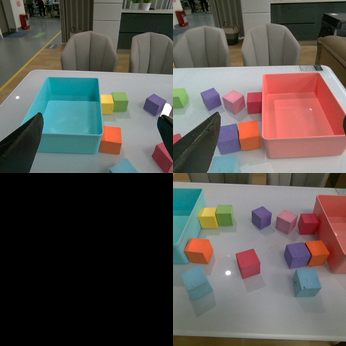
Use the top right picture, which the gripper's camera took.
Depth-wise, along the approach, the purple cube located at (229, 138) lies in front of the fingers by 21 centimeters.
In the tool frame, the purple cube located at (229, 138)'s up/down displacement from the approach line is 27 centimeters down.
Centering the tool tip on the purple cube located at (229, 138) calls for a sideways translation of 12 centimeters left.
